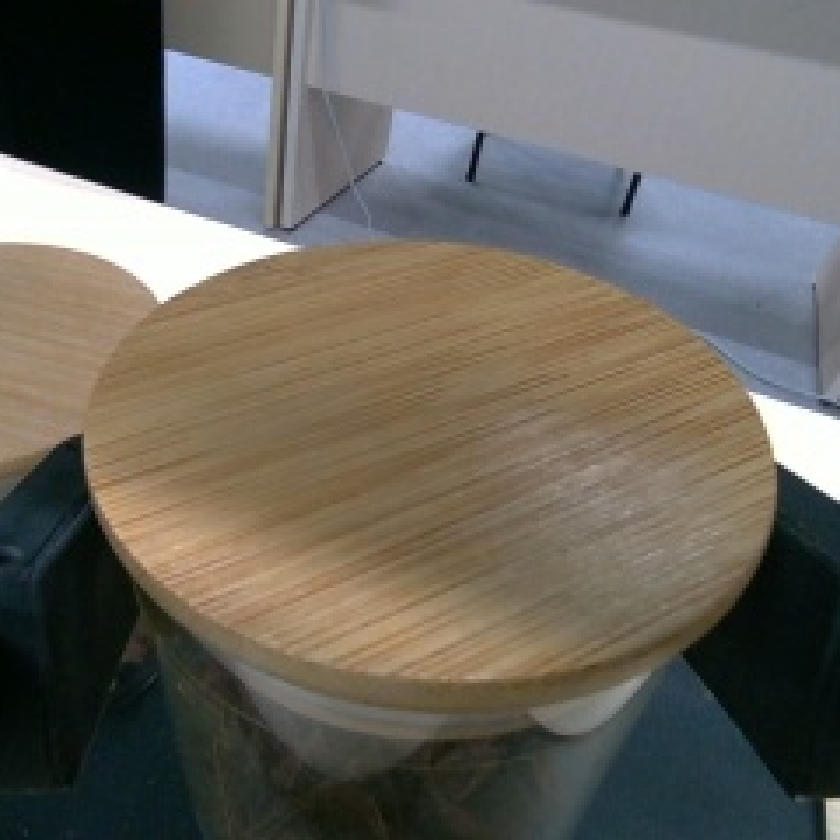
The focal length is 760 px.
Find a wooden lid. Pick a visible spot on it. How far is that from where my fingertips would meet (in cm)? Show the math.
Where the fingertips would meet: pixel (384, 465), depth ≈ 11.2 cm
Wooden lid: pixel (435, 463), depth ≈ 6.1 cm
Forward = object depth − fingertip depth = 6.1 − 11.2 = -5.1 cm
Right of the fingertips ≈ 0.0 cm
Down from the fingertips ≈ -0.3 cm
Distance = √(forward² + right² + down²) = √((-5.1)² + 0.0² + (-0.3)²) = 5.1 cm
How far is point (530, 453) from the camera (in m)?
0.062
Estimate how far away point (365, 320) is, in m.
0.077
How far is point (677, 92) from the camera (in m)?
1.270
